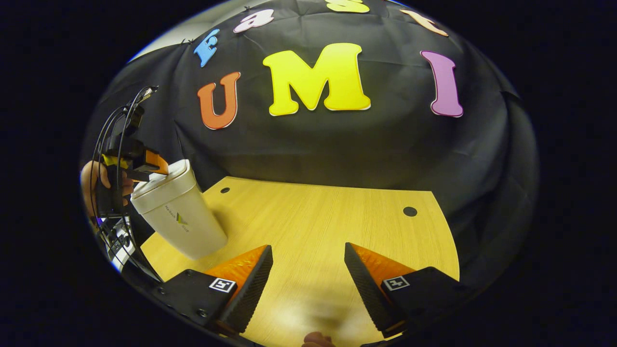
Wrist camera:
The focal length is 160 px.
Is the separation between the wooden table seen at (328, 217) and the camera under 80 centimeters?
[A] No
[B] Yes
[B] Yes
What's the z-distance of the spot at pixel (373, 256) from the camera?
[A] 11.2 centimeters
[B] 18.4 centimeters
[A] 11.2 centimeters
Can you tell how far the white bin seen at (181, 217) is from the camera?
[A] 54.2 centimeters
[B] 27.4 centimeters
[B] 27.4 centimeters
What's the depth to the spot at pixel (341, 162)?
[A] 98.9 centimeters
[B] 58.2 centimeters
[B] 58.2 centimeters
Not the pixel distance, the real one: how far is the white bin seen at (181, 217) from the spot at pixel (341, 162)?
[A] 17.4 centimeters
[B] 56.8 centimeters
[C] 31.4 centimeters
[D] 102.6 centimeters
[B] 56.8 centimeters
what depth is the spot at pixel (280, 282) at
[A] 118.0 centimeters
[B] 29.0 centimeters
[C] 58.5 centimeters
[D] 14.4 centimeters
[B] 29.0 centimeters
